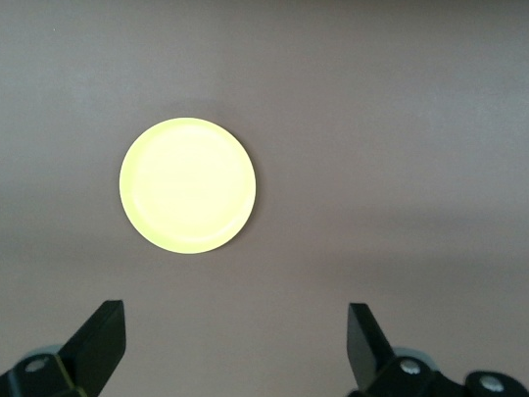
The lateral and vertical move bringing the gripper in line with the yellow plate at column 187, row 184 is 94 millimetres to the left and 3 millimetres up.
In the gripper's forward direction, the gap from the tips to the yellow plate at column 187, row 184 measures 366 millimetres.
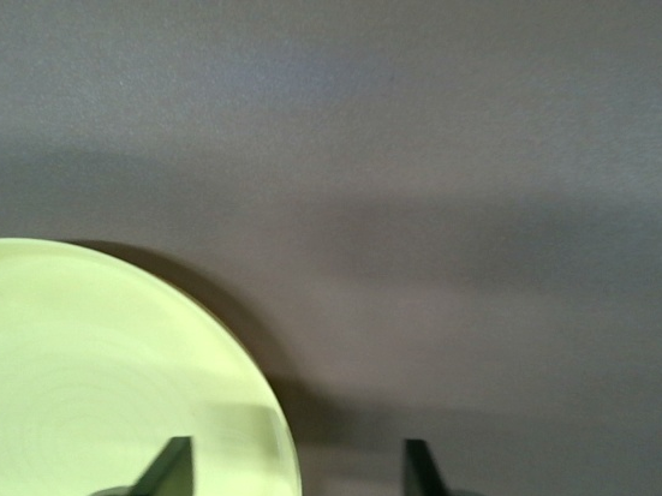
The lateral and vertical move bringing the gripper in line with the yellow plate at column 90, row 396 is 84 millimetres to the left and 16 millimetres up.
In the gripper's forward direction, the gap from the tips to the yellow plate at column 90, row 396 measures 20 millimetres.
